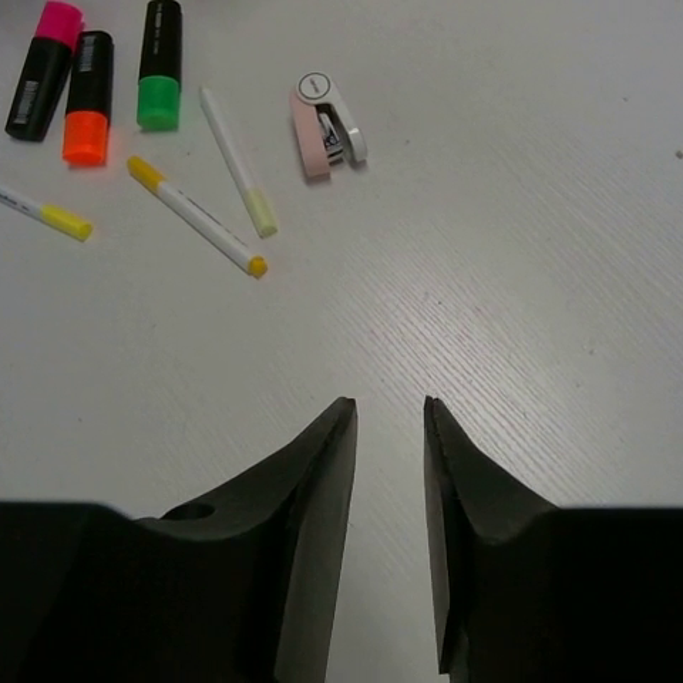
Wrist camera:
Could you tell me how far to the left or right the green highlighter is from the fingers (cm)?
Left 17.2 centimeters.
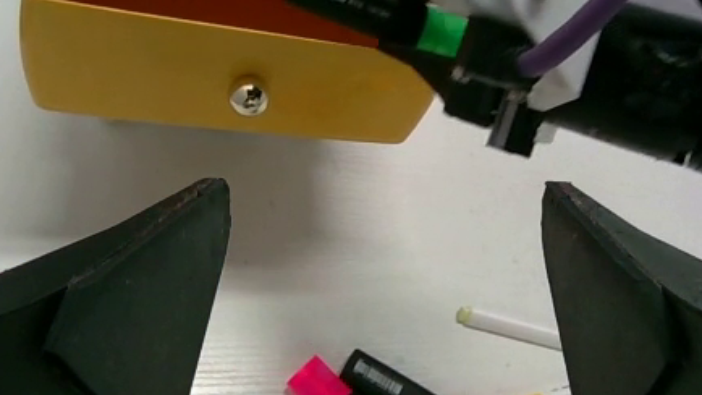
Could you tell me how far to the left or right the red-pink cap is from the fingers (cm)?
Left 5.0 centimeters.
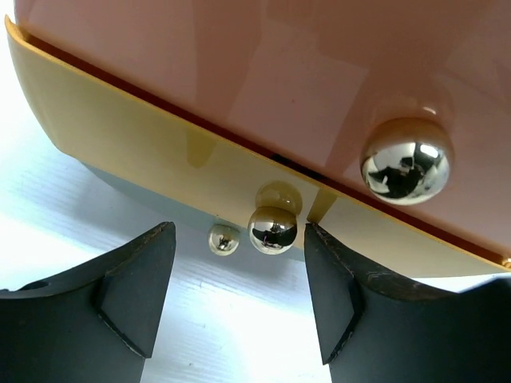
Could you tell me how far to the left or right the drawer seen at (116, 132) is from the fingers (cm)?
Left 4.6 centimeters.
